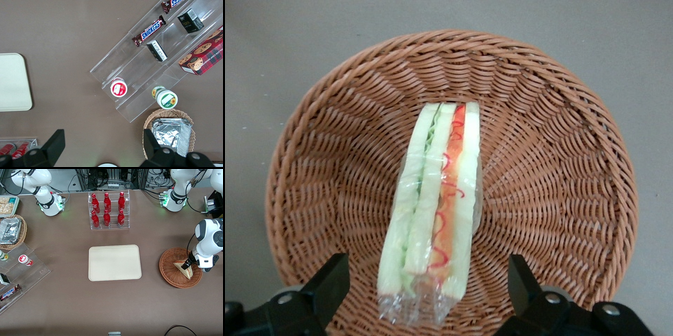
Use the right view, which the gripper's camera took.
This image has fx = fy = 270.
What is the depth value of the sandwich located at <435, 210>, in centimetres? approximately 16.1 cm
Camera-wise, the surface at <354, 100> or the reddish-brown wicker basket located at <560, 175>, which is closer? the surface at <354, 100>
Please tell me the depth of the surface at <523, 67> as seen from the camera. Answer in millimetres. approximately 194 mm
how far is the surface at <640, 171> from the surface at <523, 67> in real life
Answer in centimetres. approximately 16.6 cm
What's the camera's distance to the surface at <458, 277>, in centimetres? approximately 14.5 cm
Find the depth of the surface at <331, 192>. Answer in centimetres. approximately 25.1 cm
